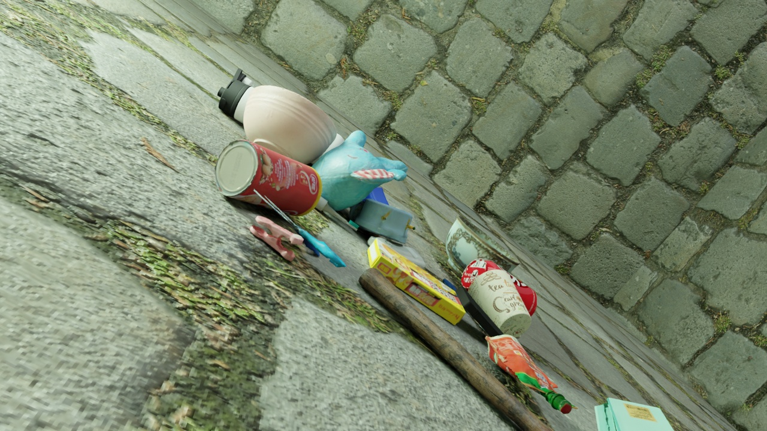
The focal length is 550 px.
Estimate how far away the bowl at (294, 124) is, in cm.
85.8
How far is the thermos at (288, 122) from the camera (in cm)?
98.1
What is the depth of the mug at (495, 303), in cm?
93.8
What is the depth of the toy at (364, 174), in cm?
87.4
